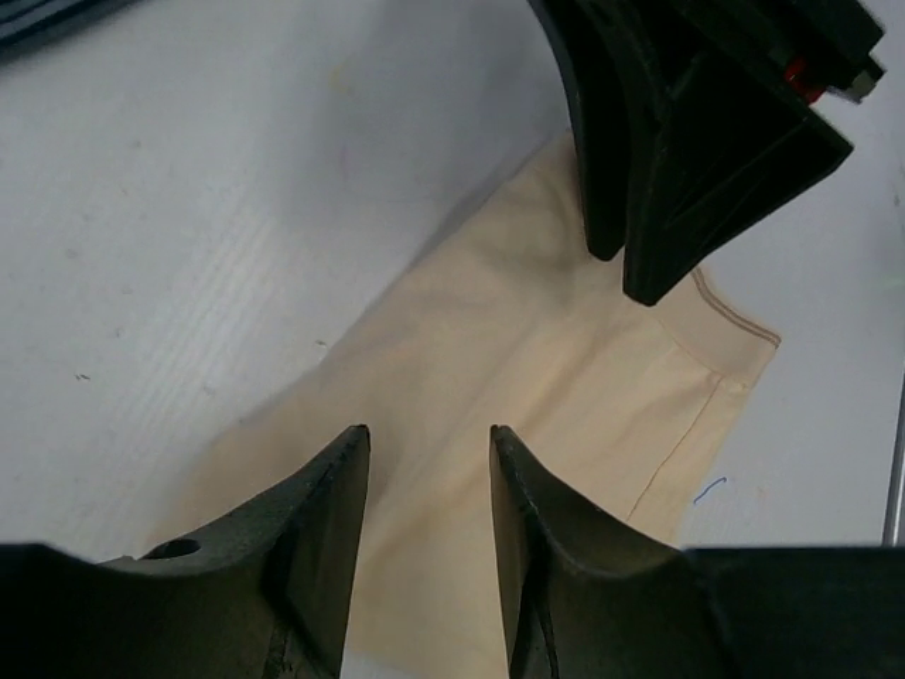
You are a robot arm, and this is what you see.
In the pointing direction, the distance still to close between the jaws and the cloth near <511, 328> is 8.5 cm.
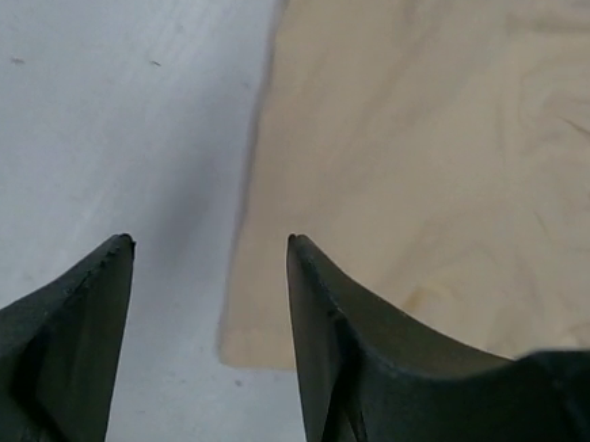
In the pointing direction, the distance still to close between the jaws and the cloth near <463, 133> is 7.3 cm.
